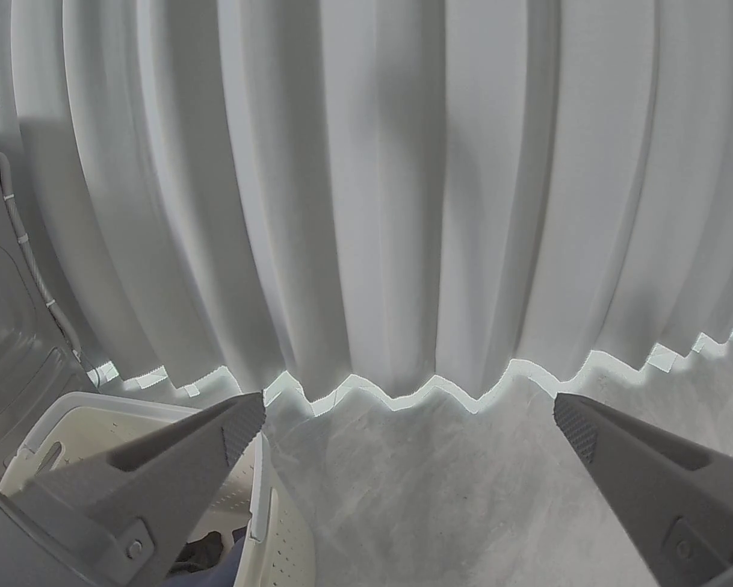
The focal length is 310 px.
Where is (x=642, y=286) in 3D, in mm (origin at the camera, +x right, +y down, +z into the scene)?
(657, 10, 587)

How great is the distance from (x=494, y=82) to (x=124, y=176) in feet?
2.435

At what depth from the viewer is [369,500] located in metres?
0.593

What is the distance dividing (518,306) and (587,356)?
0.894 feet

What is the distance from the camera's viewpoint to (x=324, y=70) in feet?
1.459

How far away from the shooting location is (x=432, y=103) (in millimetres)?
443

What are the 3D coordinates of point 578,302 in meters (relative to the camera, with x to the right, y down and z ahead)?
(0.463, 0.034, 0.604)

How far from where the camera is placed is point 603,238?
19.90 inches

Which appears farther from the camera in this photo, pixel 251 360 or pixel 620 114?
pixel 251 360

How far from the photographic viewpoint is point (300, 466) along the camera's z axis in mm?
669

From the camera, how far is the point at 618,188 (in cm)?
44.2

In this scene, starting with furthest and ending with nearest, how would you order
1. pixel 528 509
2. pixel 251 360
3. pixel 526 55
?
pixel 251 360 → pixel 528 509 → pixel 526 55

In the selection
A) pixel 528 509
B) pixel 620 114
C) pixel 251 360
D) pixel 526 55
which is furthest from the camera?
pixel 251 360

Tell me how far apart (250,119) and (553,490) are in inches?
34.89

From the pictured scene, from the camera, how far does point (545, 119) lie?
1.382ft

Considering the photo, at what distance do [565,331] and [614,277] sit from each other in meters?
0.171

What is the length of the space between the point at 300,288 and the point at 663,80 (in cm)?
84.6

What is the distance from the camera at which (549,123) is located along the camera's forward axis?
433mm

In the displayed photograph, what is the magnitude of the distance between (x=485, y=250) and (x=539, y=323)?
0.289 m

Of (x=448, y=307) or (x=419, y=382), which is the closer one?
(x=448, y=307)

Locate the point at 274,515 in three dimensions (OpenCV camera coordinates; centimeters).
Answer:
(-10.6, 25.2, 31.8)

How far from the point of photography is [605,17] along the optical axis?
0.302m
